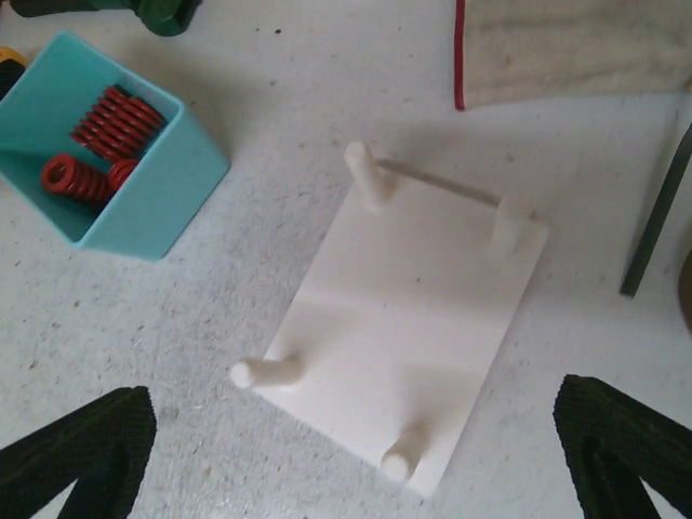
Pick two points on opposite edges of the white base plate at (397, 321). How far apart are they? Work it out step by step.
Real span: about 15.7 cm
Edges: (342, 443), (452, 194)
Span in the image = sqrt((452 - 342)^2 + (443 - 194)^2) = 272 px
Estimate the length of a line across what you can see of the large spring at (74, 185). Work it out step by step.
Real span: about 2.6 cm
Edges: (69, 197), (86, 164)
Span in the image = sqrt((86 - 69)^2 + (197 - 164)^2) = 37 px
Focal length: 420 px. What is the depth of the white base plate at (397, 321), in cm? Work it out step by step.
Distance = focal length * real span / span in the image = 420 * 15.7 / 272 = 24.2 cm
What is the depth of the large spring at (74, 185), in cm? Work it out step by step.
Distance = focal length * real span / span in the image = 420 * 2.6 / 37 = 29.5 cm
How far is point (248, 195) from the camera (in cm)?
30.6
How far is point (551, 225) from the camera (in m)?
0.25
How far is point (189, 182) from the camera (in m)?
0.29
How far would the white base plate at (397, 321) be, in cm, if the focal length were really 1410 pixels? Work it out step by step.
Distance = focal length * real span / span in the image = 1410 * 15.7 / 272 = 81.4 cm
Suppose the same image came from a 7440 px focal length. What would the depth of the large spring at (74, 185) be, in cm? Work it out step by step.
Distance = focal length * real span / span in the image = 7440 * 2.6 / 37 = 522.8 cm
